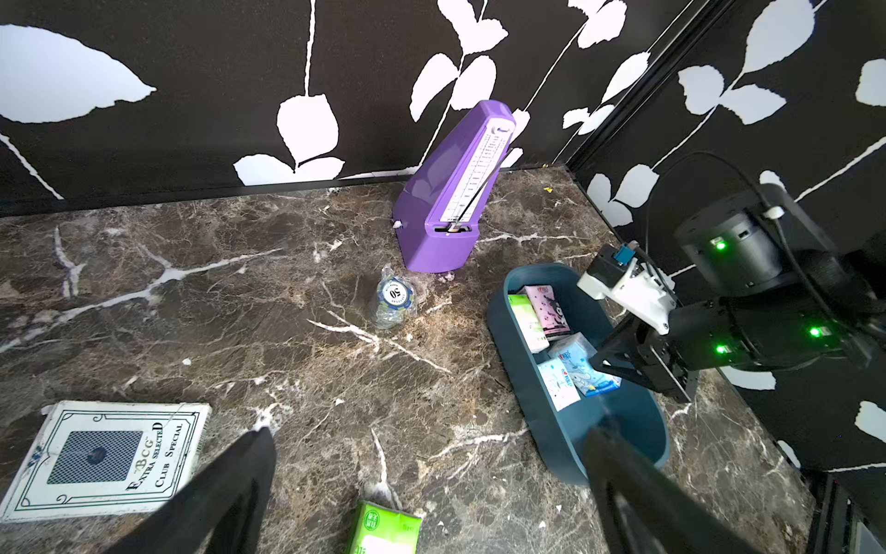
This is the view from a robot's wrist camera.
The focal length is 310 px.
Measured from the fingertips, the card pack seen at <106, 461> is 26.4 centimeters away.
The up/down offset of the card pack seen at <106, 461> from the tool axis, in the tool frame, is 11.8 centimeters down.
